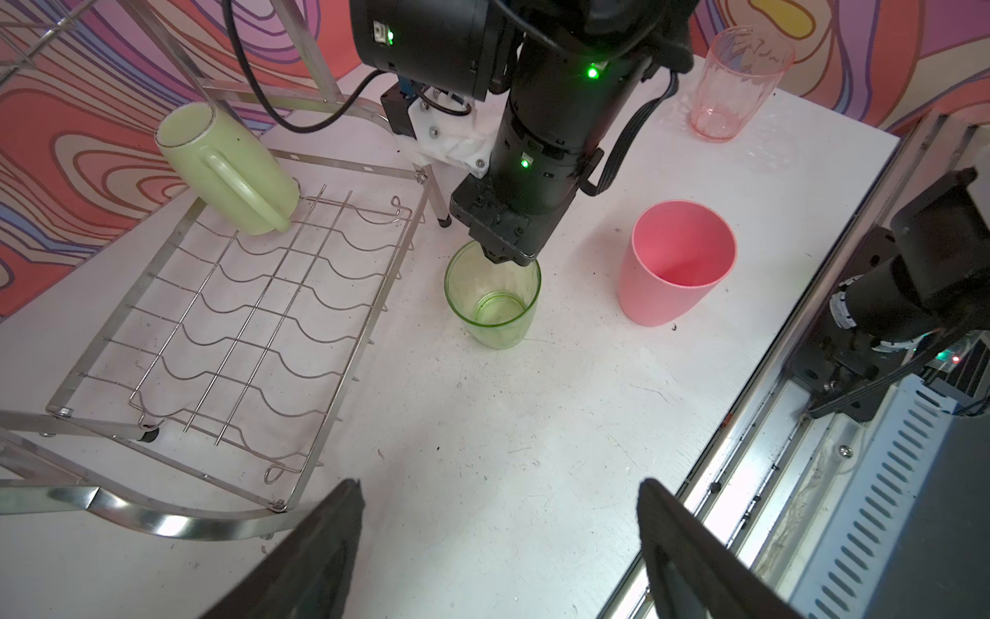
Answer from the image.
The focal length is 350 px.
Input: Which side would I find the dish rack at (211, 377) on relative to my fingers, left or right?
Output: Hmm, left.
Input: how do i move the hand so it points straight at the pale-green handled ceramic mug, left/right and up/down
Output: Jog 9.9 inches left and 2.4 inches up.
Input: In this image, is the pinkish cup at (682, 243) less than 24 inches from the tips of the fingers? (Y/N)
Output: Y
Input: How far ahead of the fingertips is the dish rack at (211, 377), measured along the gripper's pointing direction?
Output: About 9.9 inches, forward only.
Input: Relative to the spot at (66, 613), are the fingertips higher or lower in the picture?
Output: In the picture, the fingertips appear higher than the spot at (66, 613).
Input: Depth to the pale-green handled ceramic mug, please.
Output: Close to 12.3 inches.
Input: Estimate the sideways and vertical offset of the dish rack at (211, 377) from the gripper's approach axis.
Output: It's 12.4 inches left and 6.0 inches down in the gripper's frame.
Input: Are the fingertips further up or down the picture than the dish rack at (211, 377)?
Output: In the picture, the fingertips appear further down.
